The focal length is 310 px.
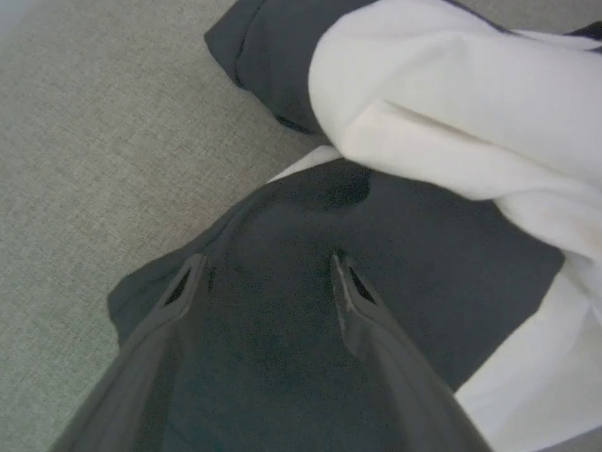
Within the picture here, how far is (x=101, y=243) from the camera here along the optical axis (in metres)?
0.145

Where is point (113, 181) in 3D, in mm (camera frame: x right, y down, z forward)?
(-98, -23, 153)

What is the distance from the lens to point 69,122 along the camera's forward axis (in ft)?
0.516

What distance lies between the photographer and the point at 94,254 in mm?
143

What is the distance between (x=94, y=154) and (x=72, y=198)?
2.6cm

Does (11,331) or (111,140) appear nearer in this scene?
(11,331)

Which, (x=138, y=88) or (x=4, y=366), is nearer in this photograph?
(x=4, y=366)

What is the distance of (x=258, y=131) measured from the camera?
0.167 m

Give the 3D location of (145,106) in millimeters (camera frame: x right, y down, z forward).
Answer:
(-87, -66, 164)

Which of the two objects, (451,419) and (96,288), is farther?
(96,288)

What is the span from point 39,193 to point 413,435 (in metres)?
0.189

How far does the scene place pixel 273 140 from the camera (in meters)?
0.167

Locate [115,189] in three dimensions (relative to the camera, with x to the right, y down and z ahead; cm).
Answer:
(-9.6, -1.8, 15.2)

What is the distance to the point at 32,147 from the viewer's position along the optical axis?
15.3 cm

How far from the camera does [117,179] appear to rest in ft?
0.503

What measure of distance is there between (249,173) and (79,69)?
0.116 m

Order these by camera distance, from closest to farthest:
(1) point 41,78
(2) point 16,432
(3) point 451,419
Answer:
(3) point 451,419 < (2) point 16,432 < (1) point 41,78

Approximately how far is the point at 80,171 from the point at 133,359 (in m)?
0.133

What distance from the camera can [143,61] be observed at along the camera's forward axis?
16.8cm

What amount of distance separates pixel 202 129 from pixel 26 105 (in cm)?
10.0

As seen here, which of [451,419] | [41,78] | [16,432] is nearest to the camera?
[451,419]

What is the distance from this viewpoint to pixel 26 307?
134 mm
